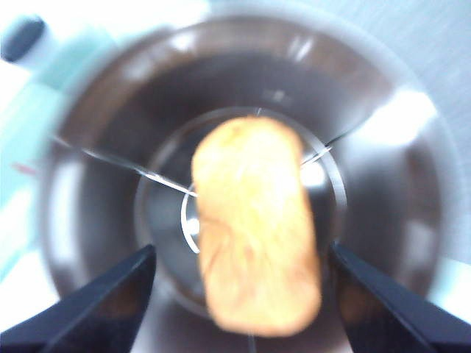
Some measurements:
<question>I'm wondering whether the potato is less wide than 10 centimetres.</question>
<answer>yes</answer>
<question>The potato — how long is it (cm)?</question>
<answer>Best guess, 8.5 centimetres.</answer>
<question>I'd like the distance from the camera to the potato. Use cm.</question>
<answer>Looks like 12.6 centimetres.</answer>
